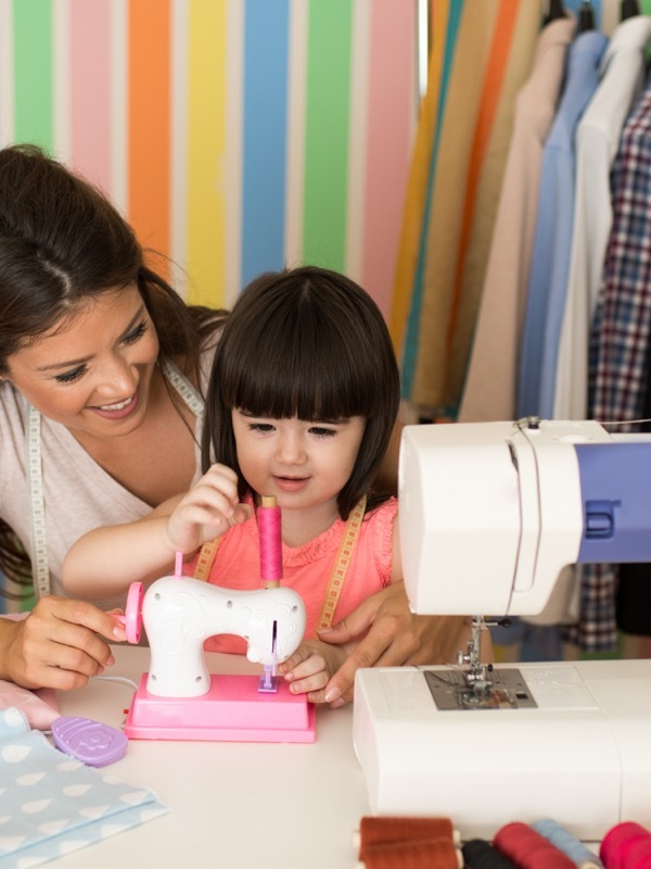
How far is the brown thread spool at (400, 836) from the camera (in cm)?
116.7
